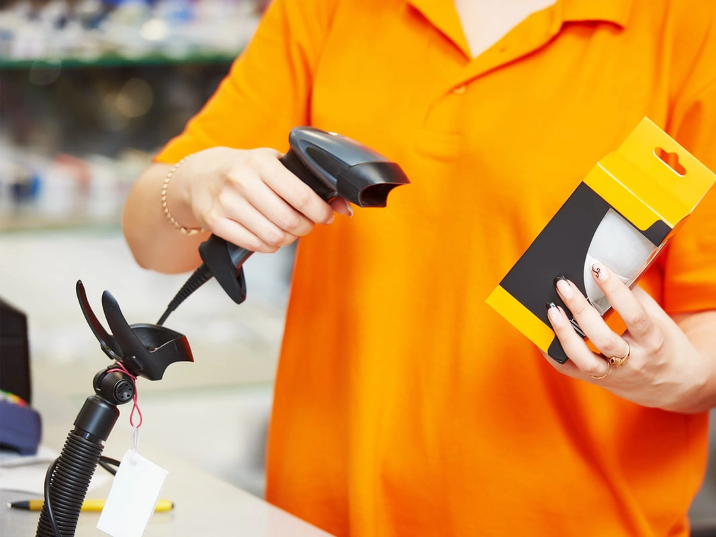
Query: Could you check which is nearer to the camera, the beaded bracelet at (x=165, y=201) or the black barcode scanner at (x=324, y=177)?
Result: The black barcode scanner
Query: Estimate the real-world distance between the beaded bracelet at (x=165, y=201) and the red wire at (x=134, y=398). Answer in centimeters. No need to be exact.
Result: 25 cm
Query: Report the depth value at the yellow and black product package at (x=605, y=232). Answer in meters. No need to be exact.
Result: 1.08 m
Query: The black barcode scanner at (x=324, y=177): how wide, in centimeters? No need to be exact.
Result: 6 cm
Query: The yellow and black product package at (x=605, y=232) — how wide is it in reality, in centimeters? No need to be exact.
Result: 7 cm
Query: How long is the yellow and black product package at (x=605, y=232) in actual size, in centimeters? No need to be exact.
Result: 18 cm
